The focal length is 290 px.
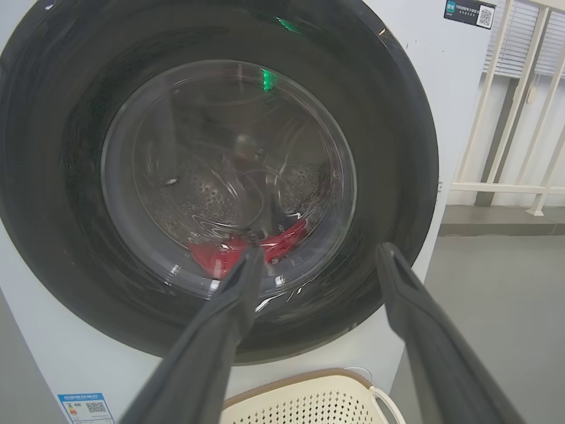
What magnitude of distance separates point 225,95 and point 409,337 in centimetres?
33.6

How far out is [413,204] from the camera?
344mm

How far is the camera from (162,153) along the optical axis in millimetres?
391

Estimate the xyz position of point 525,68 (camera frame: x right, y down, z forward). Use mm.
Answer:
(1188, -712, 1253)

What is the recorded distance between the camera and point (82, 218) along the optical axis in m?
0.354

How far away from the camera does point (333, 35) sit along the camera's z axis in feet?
0.911

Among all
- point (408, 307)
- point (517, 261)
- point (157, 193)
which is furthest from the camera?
point (517, 261)

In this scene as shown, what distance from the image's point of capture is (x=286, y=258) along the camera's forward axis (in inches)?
18.41

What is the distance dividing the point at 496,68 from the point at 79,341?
5.909 feet

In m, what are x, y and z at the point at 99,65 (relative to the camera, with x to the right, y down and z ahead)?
(-0.168, -0.135, 0.287)

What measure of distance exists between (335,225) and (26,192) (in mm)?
356

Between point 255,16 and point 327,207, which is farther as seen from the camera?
point 327,207

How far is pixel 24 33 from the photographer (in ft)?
0.853

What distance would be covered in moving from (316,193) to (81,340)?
15.76 inches

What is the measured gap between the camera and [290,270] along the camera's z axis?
1.457 ft

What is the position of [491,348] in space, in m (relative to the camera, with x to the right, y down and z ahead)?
(0.591, 0.389, 0.708)

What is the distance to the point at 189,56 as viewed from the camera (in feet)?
0.986

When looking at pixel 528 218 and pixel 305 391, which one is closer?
pixel 305 391

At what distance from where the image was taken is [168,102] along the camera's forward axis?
347 millimetres

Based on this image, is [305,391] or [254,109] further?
[305,391]

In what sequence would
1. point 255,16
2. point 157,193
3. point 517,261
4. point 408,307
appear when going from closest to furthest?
1. point 408,307
2. point 255,16
3. point 157,193
4. point 517,261

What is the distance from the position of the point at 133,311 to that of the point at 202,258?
0.118 metres

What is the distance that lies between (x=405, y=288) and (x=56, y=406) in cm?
65.0
